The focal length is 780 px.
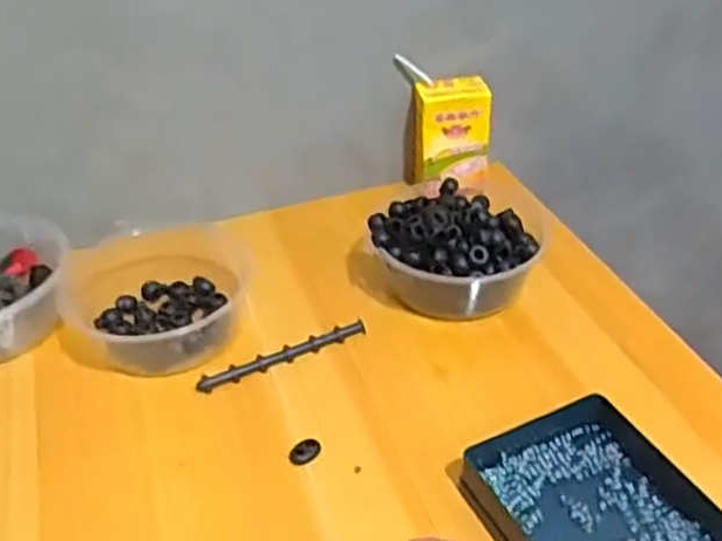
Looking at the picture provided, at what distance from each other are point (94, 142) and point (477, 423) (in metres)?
0.394

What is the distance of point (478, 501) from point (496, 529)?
19 millimetres

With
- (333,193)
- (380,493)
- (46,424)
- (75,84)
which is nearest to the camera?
(380,493)

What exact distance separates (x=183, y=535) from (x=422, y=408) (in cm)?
17.9

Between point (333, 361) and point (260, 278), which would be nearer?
point (333, 361)

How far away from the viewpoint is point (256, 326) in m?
0.611

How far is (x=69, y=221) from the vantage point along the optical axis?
67.6 centimetres

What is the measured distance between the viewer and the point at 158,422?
541 millimetres

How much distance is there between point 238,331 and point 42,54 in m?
0.265

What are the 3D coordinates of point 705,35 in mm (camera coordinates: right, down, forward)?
(360, -246, 814)

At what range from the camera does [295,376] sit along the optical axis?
22.44 inches

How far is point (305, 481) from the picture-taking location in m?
0.495

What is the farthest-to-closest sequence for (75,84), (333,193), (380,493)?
1. (333,193)
2. (75,84)
3. (380,493)

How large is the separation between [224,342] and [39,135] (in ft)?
0.753

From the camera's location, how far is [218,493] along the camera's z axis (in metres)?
0.491

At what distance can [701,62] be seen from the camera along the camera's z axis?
83.1 cm

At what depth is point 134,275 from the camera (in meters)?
0.658

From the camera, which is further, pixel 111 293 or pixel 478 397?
pixel 111 293

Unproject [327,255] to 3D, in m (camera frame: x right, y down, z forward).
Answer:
(-0.030, -0.013, 0.688)

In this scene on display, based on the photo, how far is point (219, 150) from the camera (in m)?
0.713

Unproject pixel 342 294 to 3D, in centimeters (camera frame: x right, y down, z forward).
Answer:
(-1.5, 2.0, 64.4)

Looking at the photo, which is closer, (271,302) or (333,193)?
(271,302)
